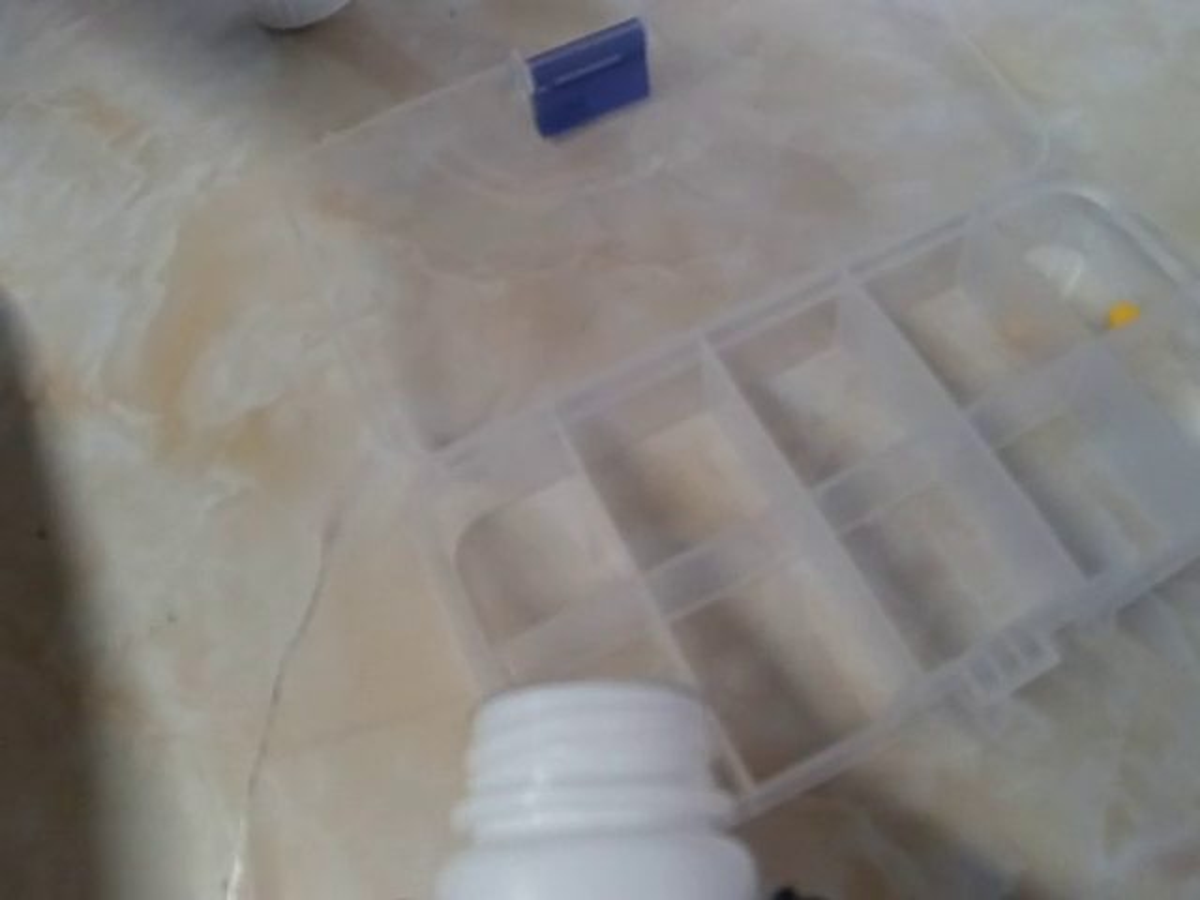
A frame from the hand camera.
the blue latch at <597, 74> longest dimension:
2.4 cm
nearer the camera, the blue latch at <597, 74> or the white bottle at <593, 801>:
The white bottle
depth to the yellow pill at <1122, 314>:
15.3 cm
